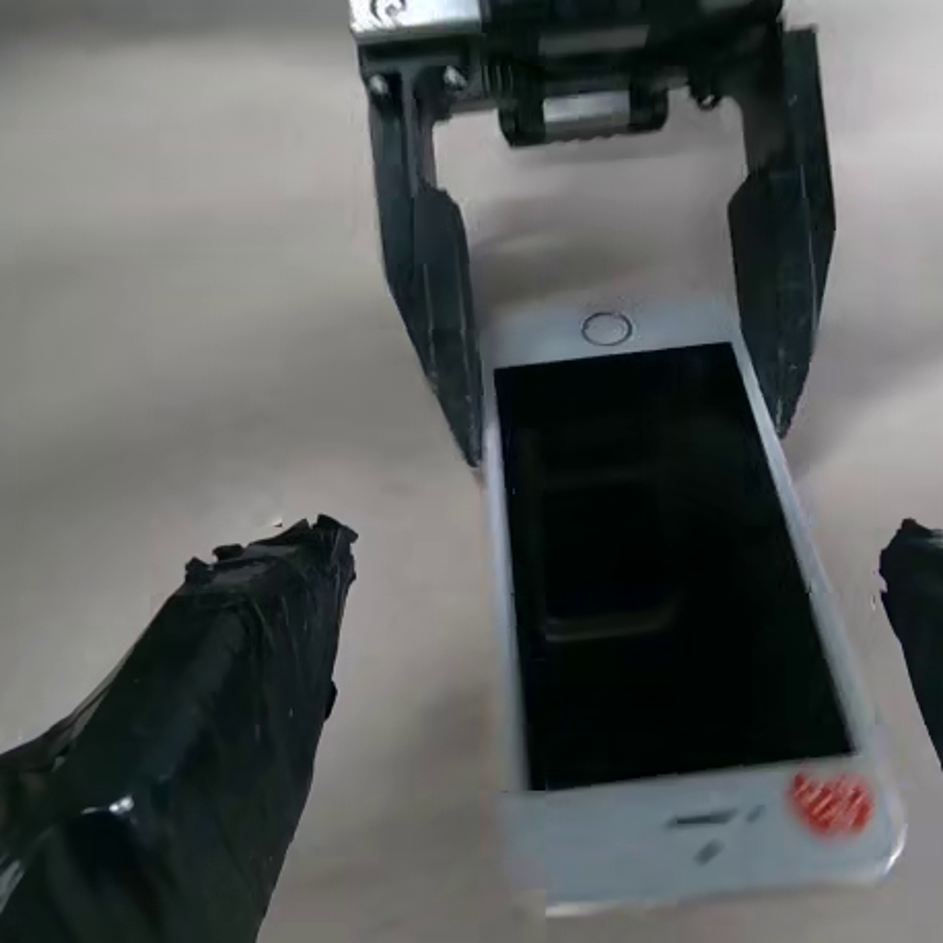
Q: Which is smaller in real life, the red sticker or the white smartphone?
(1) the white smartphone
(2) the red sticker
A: 2
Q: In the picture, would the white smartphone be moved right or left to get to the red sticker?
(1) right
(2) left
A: 1
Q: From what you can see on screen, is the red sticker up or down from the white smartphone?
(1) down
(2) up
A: 1
